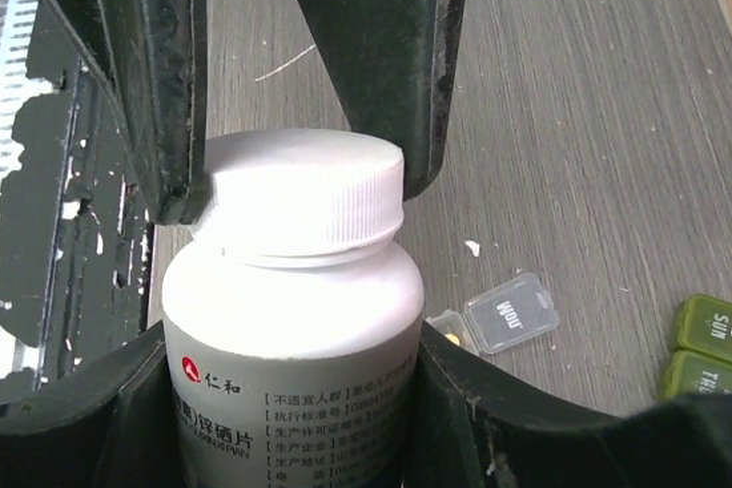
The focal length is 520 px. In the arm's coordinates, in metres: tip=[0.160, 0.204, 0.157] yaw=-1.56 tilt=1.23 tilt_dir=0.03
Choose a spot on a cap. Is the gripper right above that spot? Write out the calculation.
Cap: pixel (296, 192)
Spot straight below the gripper: (294, 314)
Gap right in the image ≈ 0.007 m
Gap up in the image ≈ 0.002 m
Image right, in the arm's axes = (cos(yaw), sin(yaw)) = (cos(-1.56), sin(-1.56)) = (0.011, -1.000)
Image up, in the arm's axes = (-sin(yaw), cos(yaw)) = (1.000, 0.011)
Move = gap right × image right + gap up × image up = 0.007 × (0.011, -1.000) + 0.002 × (1.000, 0.011) = (0.002, -0.007) m
Target = tip + move = (0.160, 0.204) + (0.002, -0.007) = (0.162, 0.197) m
Length of the move = √(0.002² + (-0.007)²) = 0.007 m
Lined up (within 0.02 m)? 0.007 < 0.02, so yes
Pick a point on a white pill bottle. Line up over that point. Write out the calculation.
White pill bottle: pixel (292, 295)
Spot straight below the gripper: (294, 314)
Gap right in the image ≈ 0.005 m
Gap up in the image ≈ -0.012 m (measured parallel to the ground, though from here the point appears above the landing spot)
Image right, in the arm's axes = (cos(yaw), sin(yaw)) = (cos(-1.56), sin(-1.56)) = (0.011, -1.000)
Image up, in the arm's axes = (-sin(yaw), cos(yaw)) = (1.000, 0.011)
Move = gap right × image right + gap up × image up = 0.005 × (0.011, -1.000) + (-0.012) × (1.000, 0.011) = (-0.012, -0.005) m
Target = tip + move = (0.160, 0.204) + (-0.012, -0.005) = (0.148, 0.199) m
Length of the move = √((-0.012)² + (-0.005)²) = 0.013 m
Lined up already (within 0.02 m)? 0.013 < 0.02, so yes
